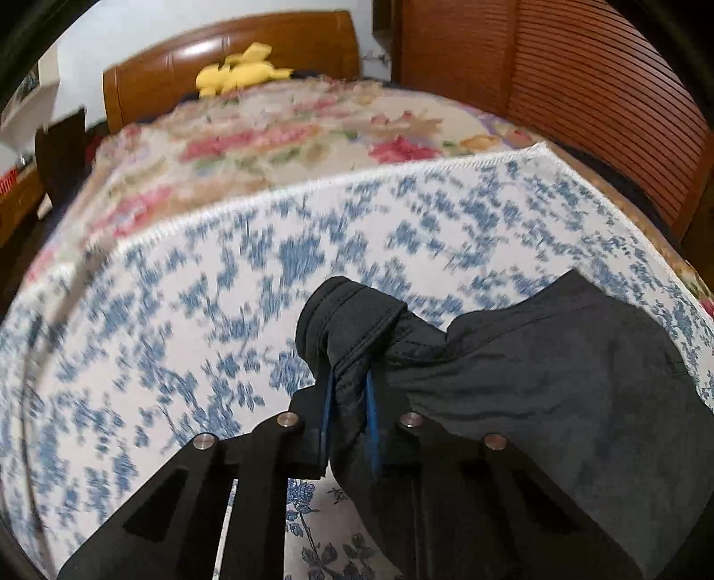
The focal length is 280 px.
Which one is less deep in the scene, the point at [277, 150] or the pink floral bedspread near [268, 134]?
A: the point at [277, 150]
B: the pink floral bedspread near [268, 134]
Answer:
A
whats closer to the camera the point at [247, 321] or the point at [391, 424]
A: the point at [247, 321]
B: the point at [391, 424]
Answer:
B
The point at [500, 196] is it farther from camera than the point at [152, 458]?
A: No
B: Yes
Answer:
B
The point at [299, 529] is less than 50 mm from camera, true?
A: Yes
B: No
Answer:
B
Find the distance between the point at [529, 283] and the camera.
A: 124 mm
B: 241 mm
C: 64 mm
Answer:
B
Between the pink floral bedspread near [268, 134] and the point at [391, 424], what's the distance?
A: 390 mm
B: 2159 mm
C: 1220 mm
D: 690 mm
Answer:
D
